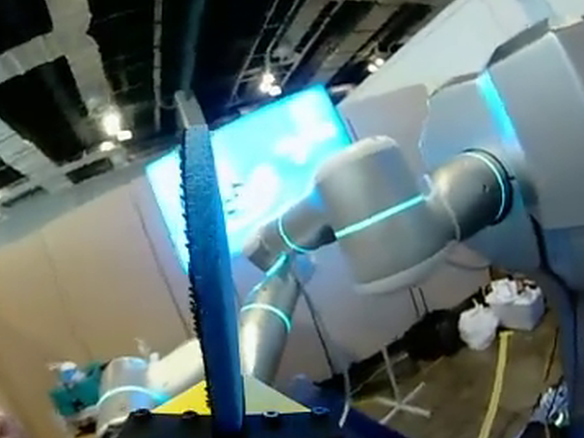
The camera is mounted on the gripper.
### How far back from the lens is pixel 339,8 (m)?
5.44 meters

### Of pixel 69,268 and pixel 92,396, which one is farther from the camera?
pixel 69,268

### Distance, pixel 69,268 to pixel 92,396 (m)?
0.95 meters

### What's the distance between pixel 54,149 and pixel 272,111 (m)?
6.02 meters

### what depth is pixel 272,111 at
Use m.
1.64 meters

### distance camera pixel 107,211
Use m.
2.03 meters

